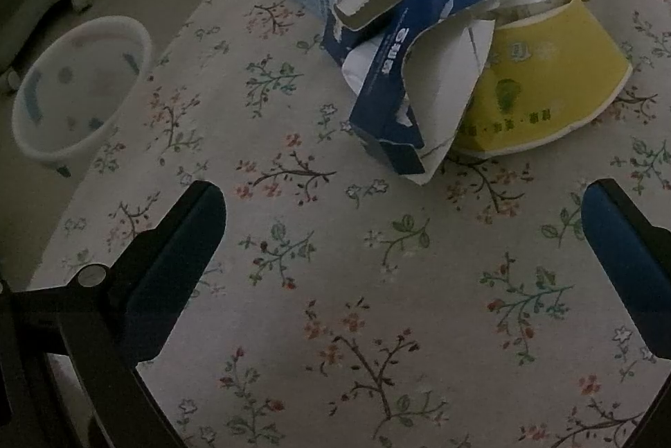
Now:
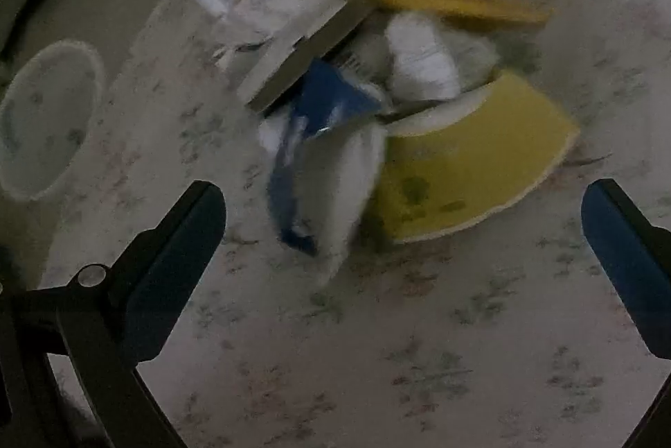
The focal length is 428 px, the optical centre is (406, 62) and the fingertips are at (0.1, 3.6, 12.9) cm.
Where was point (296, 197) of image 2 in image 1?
[403, 87]
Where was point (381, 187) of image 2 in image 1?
[478, 91]
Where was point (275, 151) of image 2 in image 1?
[365, 71]
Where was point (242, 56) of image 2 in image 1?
out of view
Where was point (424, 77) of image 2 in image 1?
out of view
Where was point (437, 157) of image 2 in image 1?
[531, 57]
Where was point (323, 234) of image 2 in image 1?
[426, 125]
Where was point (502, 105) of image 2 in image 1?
[578, 22]
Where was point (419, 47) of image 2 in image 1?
out of view
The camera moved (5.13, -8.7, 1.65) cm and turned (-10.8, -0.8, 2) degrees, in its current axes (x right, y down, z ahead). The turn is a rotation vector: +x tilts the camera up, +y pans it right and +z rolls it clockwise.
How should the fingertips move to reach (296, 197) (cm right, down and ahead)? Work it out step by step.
Match in image 1: (403, 87)
Lens distortion: small
With the camera's turn undone = (403, 87) rotated by (10.8, 0.8, -2) degrees = (408, 6)
Disparity in y = 6 − 197 = -191 px
Pixels from centre = 6 − 62 = -56 px
Depth = (focal length × move down − pixels from centre × move ahead) ÷ disparity = (428 × (-8.7) − (-56) × 1.65) ÷ (-191) = (-3723.6 − (-92.4)) ÷ (-191) = -3631.2 ÷ (-191) = 19.0 cm
Right of the camera ≈ -5.2 cm
Down from the camera ≈ 6.4 cm
From the fingertips = (right, down, depth) − fingertips = (-5.2, 6.4, 19.0) − (0.1, 3.6, 12.9) = (-5.3, 2.8, 6.1) cm
Between the fingers? no
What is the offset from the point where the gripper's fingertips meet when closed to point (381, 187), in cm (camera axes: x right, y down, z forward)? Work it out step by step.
Match in image 1: (478, 91)
Lens distortion: small
With the camera's turn undone = (478, 91) rotated by (10.8, 0.8, -2) degrees = (484, 7)
Disparity in y = 7 − 187 = -180 px
Pixels from centre = 7 − 62 = -55 px
Depth = (focal length × move down − pixels from centre × move ahead) ÷ disparity = (428 × (-8.7) − (-55) × 1.65) ÷ (-180) = (-3723.6 − (-90.75)) ÷ (-180) = -3632.85 ÷ (-180) = 20.2 cm
Right of the camera ≈ -1.2 cm
Down from the camera ≈ 6.1 cm
From the fingertips = (right, down, depth) − fingertips = (-1.2, 6.1, 20.2) − (0.1, 3.6, 12.9) = (-1.3, 2.5, 7.3) cm
Between the fingers? no
